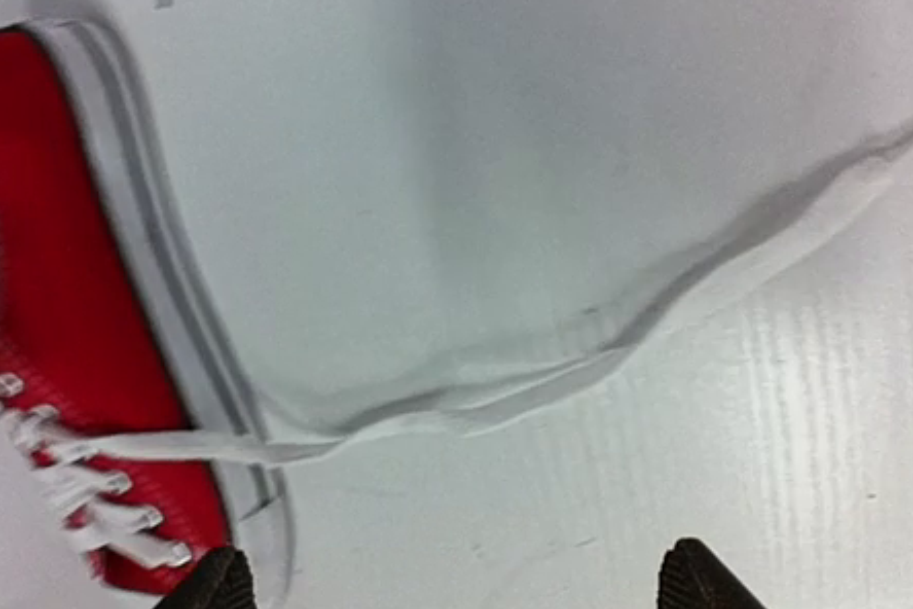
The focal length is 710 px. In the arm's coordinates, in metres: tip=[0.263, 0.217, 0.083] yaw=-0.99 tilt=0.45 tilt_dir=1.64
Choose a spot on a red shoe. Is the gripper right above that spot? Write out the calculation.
Red shoe: at (95, 332)
Going straight down, the gripper lands at: (604, 343)
Gap right in the picture ≈ -0.136 m
Gap up in the picture ≈ -0.004 m
Picture right, in the arm's axes = (cos(yaw), sin(yaw)) = (cos(-0.99), sin(-0.99)) = (0.549, -0.836)
Picture up, in the arm's axes = (-sin(yaw), cos(yaw)) = (0.836, 0.549)
Move = gap right × picture right + gap up × picture up = -0.136 × (0.549, -0.836) + (-0.004) × (0.836, 0.549) = (-0.078, 0.112) m
Target = tip + move = (0.263, 0.217) + (-0.078, 0.112) = (0.185, 0.329) m
Length of the move = √((-0.078)² + 0.112²) = 0.136 m
Lined up (within 0.02 m)? 0.136 ≥ 0.02, so no
